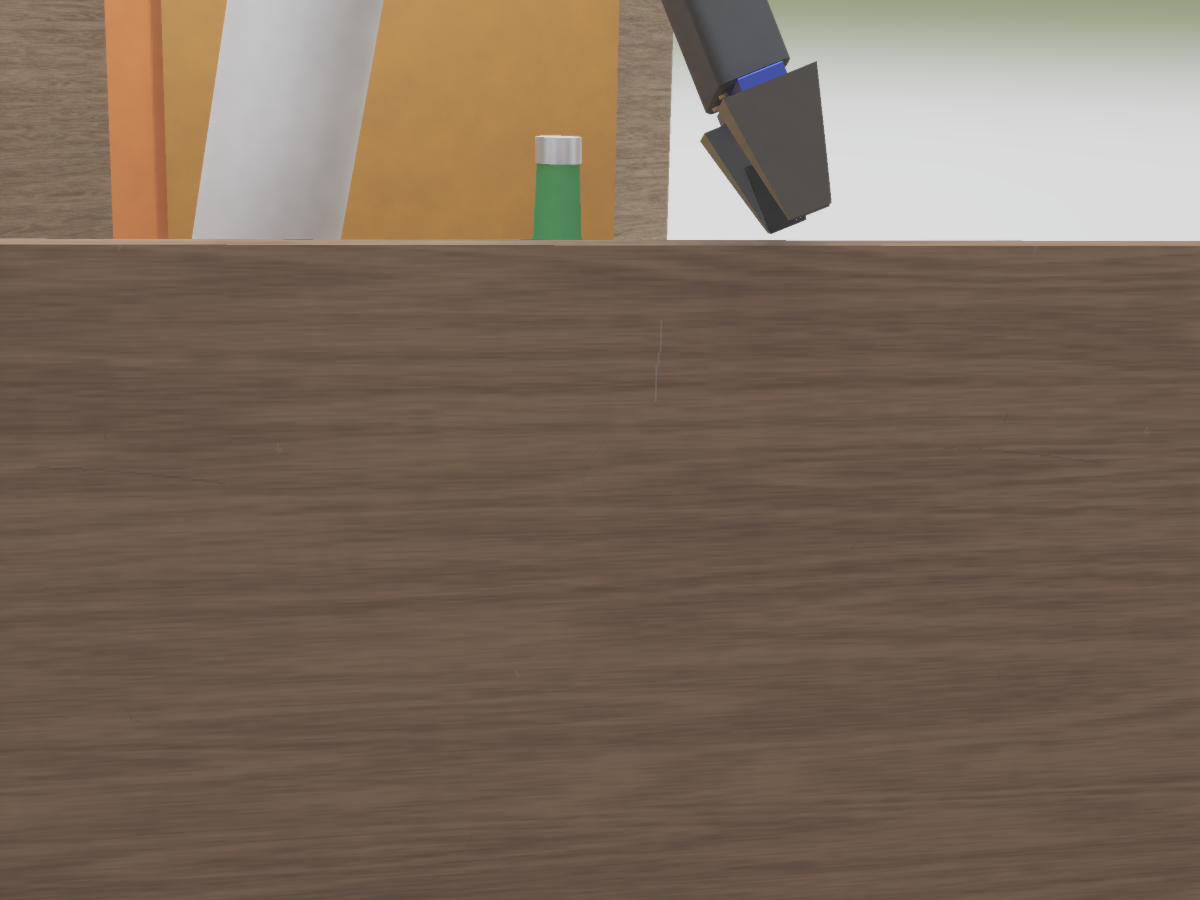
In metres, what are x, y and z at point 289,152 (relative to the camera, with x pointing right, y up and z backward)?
(-0.140, 0.134, -0.803)

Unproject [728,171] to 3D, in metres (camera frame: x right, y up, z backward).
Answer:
(0.051, 0.111, -0.712)

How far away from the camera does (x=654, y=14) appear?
21.000 feet

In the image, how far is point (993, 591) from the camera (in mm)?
739

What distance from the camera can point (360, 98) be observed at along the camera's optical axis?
32.25 inches

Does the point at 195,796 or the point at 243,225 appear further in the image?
the point at 243,225

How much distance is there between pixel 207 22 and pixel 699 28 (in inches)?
79.03

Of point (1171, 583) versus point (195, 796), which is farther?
point (1171, 583)

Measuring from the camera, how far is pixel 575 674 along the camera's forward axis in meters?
0.712

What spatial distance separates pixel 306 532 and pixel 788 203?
21.9 cm

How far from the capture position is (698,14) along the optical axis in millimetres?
635

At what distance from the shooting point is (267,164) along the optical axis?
80.4 cm

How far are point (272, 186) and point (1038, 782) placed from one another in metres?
0.428

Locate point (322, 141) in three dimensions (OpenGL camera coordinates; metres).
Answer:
(-0.126, 0.140, -0.808)

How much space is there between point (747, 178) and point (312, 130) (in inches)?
8.36

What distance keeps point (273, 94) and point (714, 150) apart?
210 mm

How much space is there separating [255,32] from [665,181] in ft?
19.341

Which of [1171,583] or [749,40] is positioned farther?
[1171,583]

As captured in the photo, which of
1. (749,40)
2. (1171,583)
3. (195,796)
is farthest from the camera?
(1171,583)

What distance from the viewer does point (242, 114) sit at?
80.0 cm

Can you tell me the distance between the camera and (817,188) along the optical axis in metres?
0.635

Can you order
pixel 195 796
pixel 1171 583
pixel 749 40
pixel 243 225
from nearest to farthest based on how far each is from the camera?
pixel 749 40
pixel 195 796
pixel 1171 583
pixel 243 225

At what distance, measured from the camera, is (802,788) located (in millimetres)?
742
